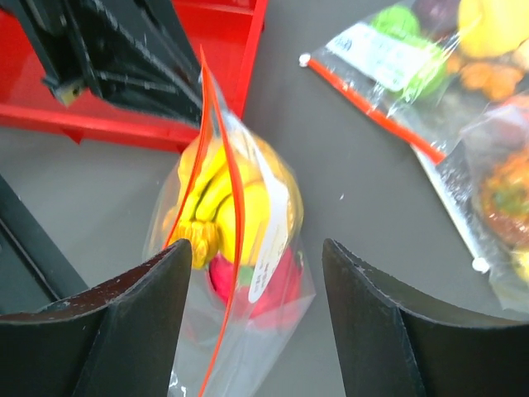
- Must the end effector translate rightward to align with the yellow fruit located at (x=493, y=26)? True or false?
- true
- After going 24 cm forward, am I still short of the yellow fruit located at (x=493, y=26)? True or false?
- true
